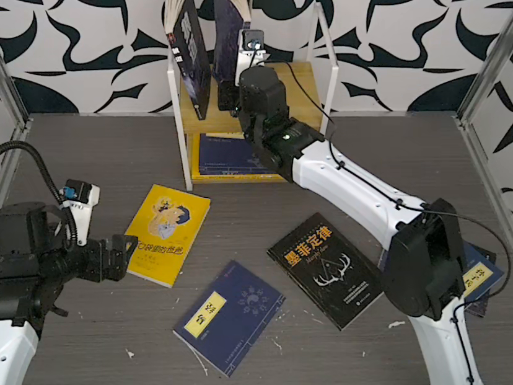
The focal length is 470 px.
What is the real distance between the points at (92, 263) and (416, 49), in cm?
91.5
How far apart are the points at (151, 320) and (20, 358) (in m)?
0.416
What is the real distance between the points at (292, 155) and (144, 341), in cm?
47.0
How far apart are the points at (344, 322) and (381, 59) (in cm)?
64.8
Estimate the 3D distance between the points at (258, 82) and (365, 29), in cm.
55.6
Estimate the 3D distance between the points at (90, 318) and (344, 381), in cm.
48.0
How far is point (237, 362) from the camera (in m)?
0.840
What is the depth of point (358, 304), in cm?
89.9
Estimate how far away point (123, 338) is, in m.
0.876
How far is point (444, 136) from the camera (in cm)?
125.0
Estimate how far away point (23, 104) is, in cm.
126.1
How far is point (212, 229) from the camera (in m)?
1.021
